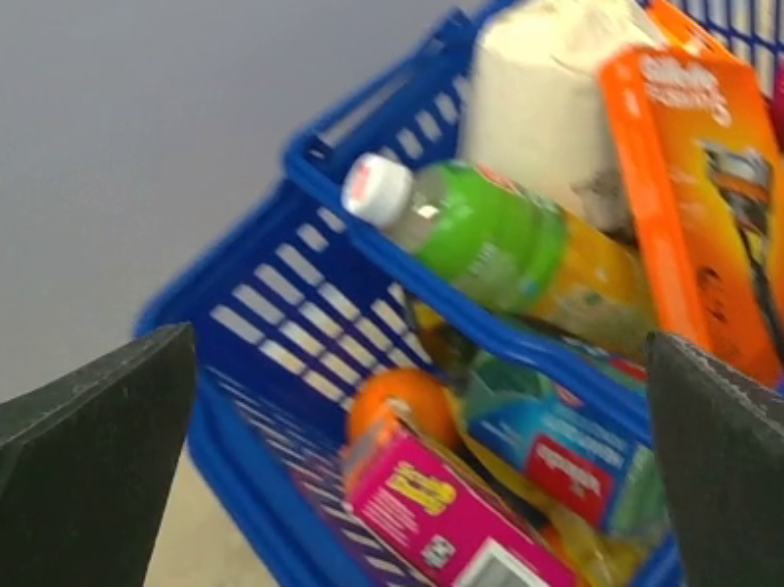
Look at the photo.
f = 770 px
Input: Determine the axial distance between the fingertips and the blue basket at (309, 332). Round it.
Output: Approx. 18 centimeters.
